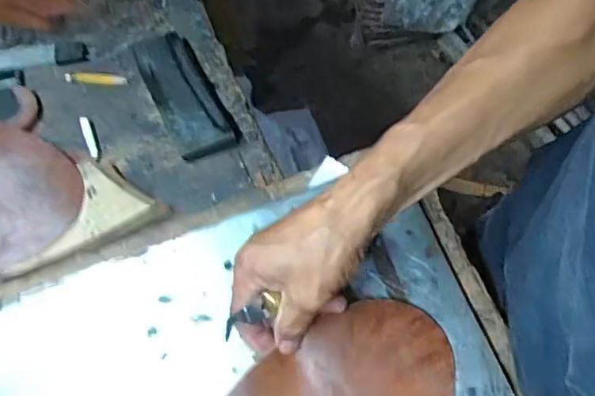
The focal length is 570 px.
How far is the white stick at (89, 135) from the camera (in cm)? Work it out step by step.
Edges: (83, 116), (97, 159)
True size ~ 4.2 cm
Size in the image = sqrt((97 - 83)**2 + (159 - 116)**2) = 45 px
Depth = focal length * true size / size in the image = 570 * 4.2 / 45 = 53.2 cm
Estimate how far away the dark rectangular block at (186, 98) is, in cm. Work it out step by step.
Edges: (153, 39), (215, 153)
True size ~ 12.4 cm
Size in the image = sqrt((215 - 153)**2 + (153 - 39)**2) = 130 px
Depth = focal length * true size / size in the image = 570 * 12.4 / 130 = 54.4 cm
